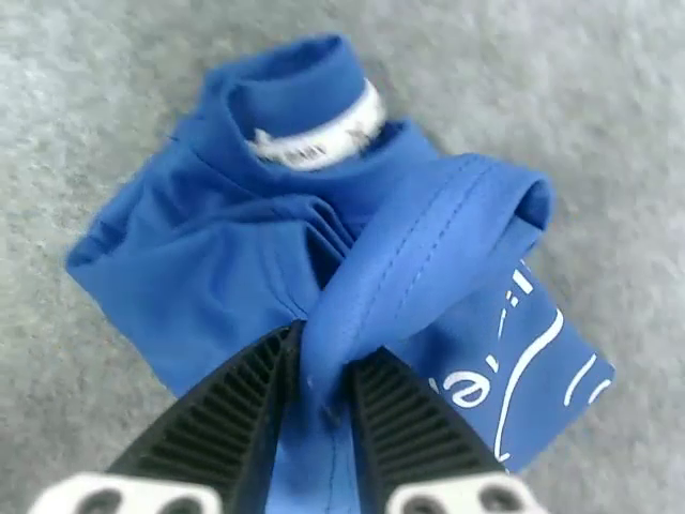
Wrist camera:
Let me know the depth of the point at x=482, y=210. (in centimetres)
roughly 11 centimetres

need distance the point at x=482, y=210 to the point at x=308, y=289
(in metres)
roughly 0.05 metres

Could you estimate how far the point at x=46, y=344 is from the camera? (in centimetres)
roughly 18 centimetres

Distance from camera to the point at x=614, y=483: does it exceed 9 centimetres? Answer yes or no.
yes

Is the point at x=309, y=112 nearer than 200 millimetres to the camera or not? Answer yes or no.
yes

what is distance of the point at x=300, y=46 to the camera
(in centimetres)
roughly 15 centimetres

